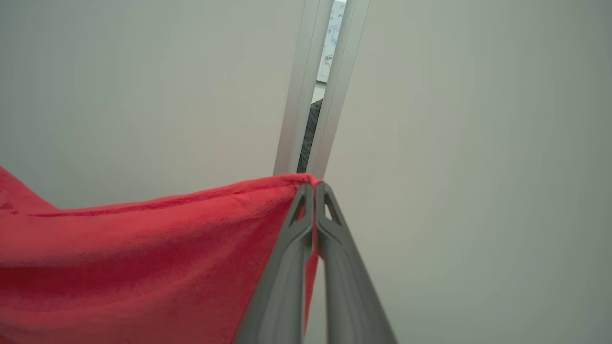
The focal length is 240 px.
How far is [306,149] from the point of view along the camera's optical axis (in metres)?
0.397

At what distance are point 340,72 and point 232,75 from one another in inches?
6.74

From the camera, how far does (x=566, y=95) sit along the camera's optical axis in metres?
0.320

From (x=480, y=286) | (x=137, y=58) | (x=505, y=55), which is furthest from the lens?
(x=480, y=286)

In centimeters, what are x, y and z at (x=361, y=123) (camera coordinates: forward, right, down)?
(37.2, 8.7, -7.4)

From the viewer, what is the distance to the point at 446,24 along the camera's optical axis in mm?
325

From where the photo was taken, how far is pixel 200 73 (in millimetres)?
377

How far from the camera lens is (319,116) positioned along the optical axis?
382 mm

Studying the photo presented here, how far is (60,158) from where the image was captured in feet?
1.449

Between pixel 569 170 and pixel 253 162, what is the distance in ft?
1.639

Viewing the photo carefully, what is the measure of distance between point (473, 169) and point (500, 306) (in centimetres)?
27.8

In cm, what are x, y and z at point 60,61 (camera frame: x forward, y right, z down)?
(39.1, -43.4, -19.5)

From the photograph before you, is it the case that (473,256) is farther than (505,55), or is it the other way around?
(473,256)

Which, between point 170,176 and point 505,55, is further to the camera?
point 170,176

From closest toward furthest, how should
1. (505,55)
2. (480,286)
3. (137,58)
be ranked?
1. (505,55)
2. (137,58)
3. (480,286)

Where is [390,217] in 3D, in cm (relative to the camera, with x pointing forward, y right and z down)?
(40.4, 14.6, 7.9)

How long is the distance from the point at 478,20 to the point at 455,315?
50.4 centimetres

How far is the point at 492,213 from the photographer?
380 millimetres

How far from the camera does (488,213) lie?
1.250ft

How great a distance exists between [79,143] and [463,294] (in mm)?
771

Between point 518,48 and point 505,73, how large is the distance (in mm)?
36

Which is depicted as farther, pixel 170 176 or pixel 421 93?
pixel 170 176

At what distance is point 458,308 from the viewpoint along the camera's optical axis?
0.435m
